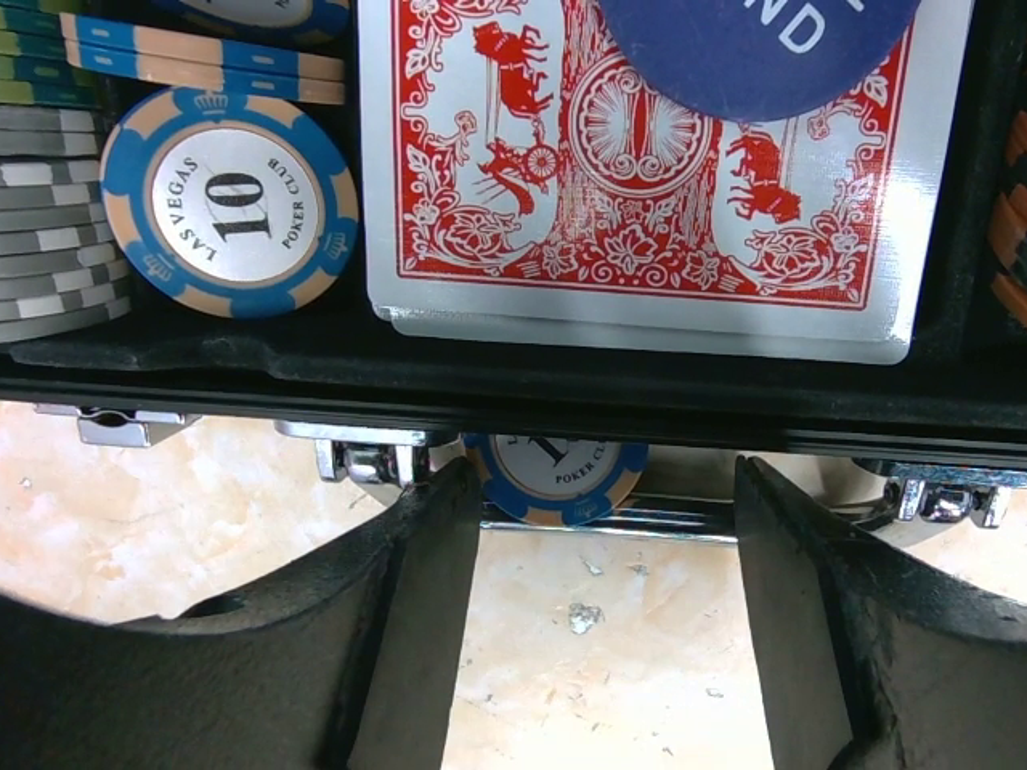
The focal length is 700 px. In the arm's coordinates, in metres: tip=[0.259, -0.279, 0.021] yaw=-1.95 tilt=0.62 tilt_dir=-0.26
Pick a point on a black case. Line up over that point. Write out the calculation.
Black case: pixel (989, 401)
Where the gripper would land: (606, 474)
Gap right in the picture: about 0.061 m
Gap up in the picture: about 0.028 m
Picture right, in the arm's axes = (cos(yaw), sin(yaw)) = (cos(-1.95), sin(-1.95)) = (-0.370, -0.929)
Picture up, in the arm's axes = (-sin(yaw), cos(yaw)) = (0.929, -0.370)
Move = gap right * picture right + gap up * picture up = 0.061 * (-0.370, -0.929) + 0.028 * (0.929, -0.370) = (0.003, -0.067) m
Target = tip + move = (0.259, -0.279) + (0.003, -0.067) = (0.262, -0.346) m
Length of the move = sqrt(0.003^2 + (-0.067)^2) = 0.067 m
Lined up before moving (within 0.02 m)? 0.067 >= 0.02, so no
